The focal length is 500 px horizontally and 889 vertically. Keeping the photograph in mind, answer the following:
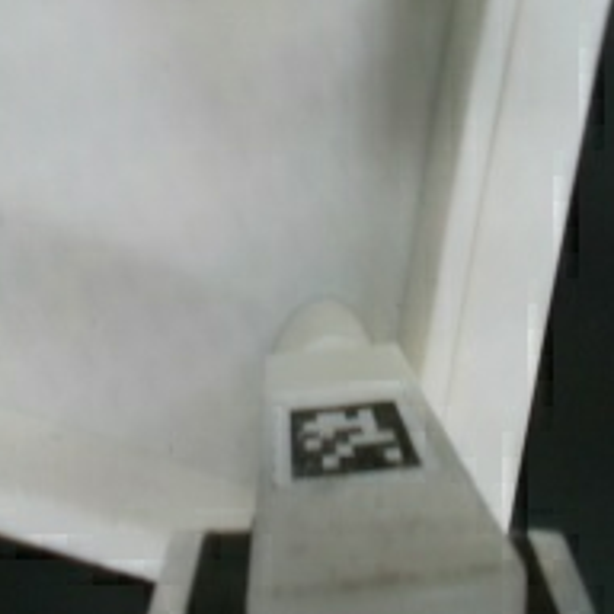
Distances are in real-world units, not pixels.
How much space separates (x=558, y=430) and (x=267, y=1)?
0.112 metres

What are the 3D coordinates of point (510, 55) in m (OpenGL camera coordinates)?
(0.046, 0.032, -0.112)

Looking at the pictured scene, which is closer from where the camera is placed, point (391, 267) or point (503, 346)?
point (503, 346)

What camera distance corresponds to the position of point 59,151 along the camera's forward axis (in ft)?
0.444

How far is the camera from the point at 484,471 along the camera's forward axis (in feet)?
0.405

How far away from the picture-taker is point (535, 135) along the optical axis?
114mm

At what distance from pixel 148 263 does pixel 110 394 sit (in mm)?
24

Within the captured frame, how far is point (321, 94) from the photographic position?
0.449ft

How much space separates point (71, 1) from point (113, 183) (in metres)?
0.027

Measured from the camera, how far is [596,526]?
0.158 metres

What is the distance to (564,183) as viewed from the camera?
0.379 feet

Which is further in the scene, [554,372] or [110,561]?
[554,372]

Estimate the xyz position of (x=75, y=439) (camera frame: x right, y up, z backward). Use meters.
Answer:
(-0.063, -0.020, -0.140)

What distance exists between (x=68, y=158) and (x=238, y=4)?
0.050m

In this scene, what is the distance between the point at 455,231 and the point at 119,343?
9.1cm

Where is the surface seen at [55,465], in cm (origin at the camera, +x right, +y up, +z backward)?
(-6.2, -2.2, -12.9)

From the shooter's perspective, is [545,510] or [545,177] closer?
[545,177]

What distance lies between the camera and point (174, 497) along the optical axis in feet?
0.439

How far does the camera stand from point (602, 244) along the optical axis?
5.81 inches

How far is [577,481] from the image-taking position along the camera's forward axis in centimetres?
15.6

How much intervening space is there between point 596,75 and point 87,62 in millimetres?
140
